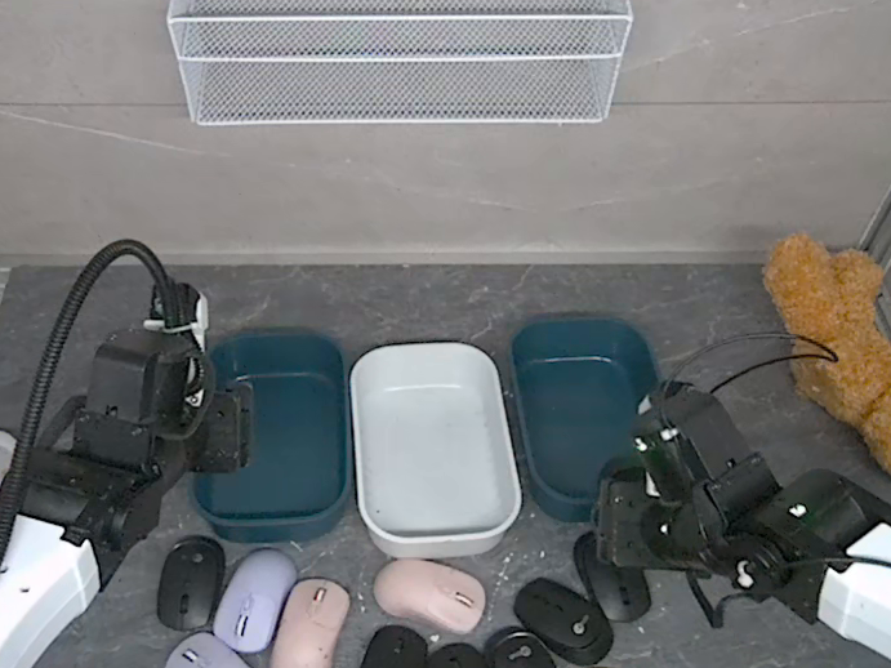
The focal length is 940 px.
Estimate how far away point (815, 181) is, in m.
1.175
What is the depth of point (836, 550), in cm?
54.1
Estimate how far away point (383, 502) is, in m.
1.010
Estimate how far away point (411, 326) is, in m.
1.165
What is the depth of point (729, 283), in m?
1.225
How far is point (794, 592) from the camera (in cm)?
55.9
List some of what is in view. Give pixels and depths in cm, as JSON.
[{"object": "black mouse", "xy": [392, 663], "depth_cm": 87.1}, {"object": "black mouse", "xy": [191, 579], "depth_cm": 92.2}, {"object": "black mouse", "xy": [561, 624], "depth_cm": 89.9}]
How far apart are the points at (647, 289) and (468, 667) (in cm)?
56.4
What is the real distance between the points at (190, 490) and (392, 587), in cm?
22.2
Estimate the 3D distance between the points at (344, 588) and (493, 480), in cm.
20.2
